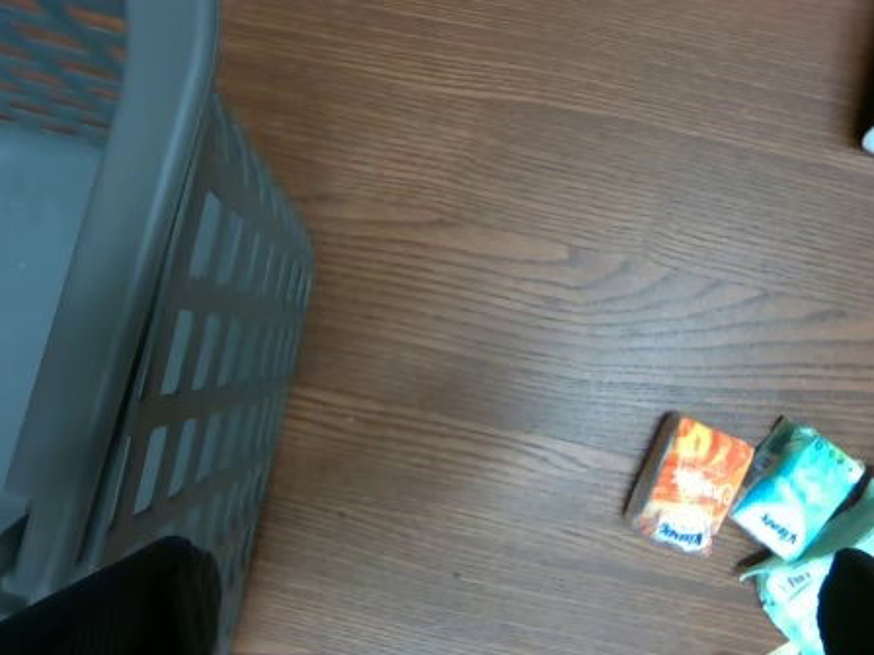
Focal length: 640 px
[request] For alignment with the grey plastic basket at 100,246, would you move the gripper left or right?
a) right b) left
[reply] b)
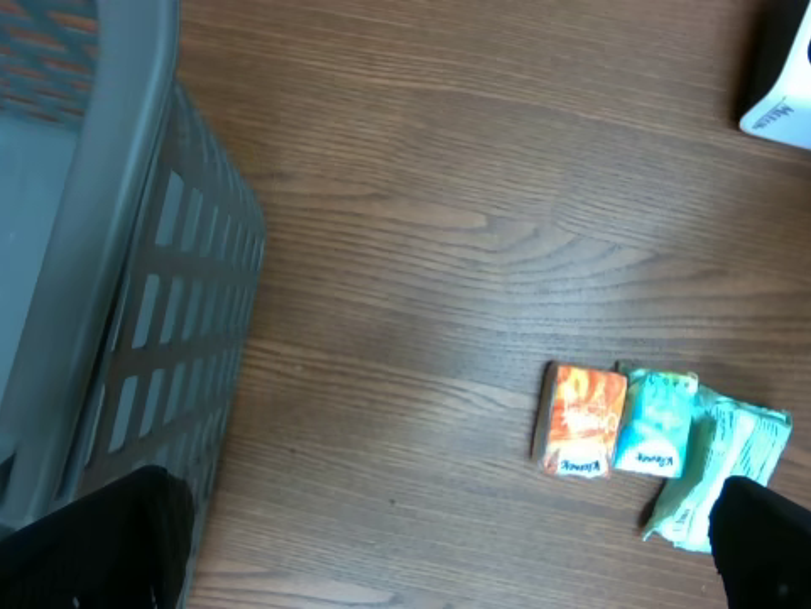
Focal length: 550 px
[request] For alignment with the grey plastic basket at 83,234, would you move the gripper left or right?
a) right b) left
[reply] b)
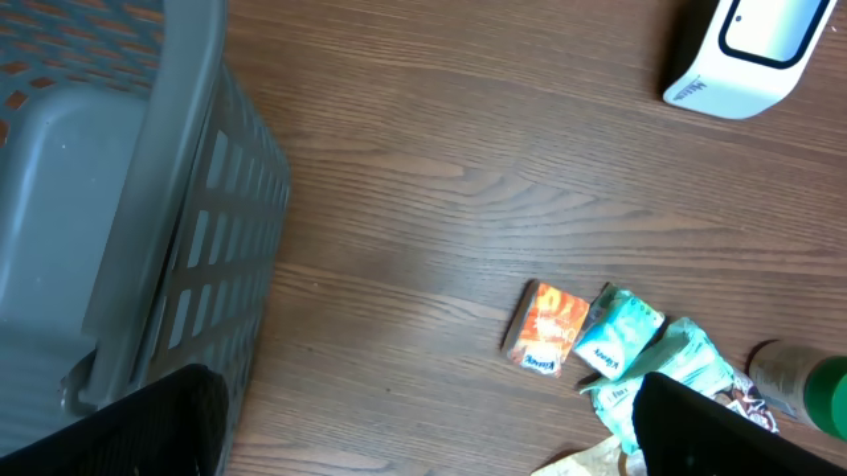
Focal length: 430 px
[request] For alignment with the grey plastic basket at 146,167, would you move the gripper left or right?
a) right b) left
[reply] b)
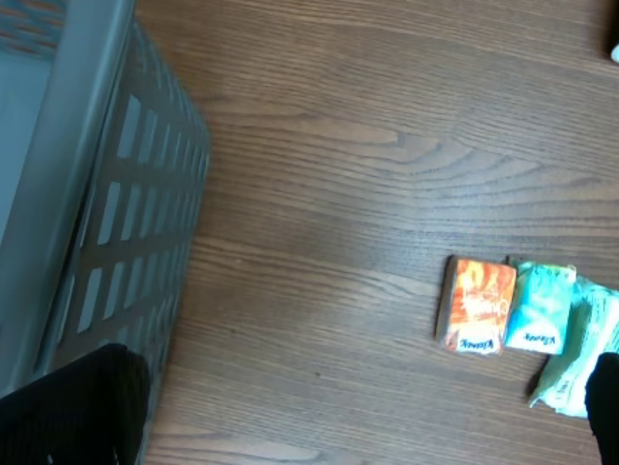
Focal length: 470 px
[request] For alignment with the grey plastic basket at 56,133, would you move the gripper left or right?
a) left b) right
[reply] a)
